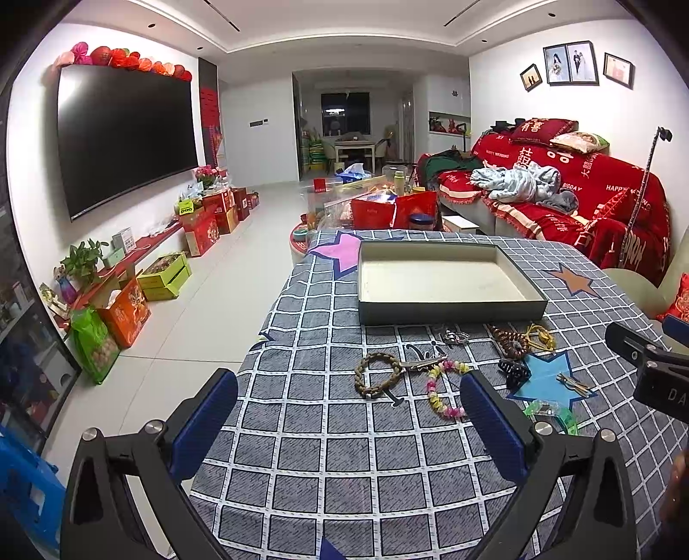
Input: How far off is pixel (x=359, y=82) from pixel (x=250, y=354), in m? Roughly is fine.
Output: 6.3
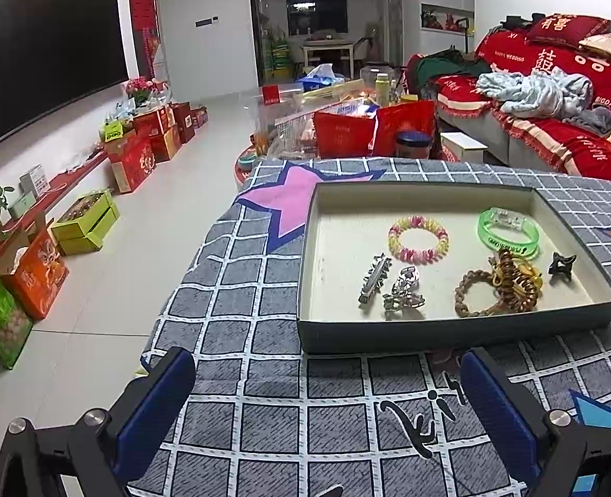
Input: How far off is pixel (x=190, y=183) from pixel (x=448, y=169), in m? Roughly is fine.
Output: 1.8
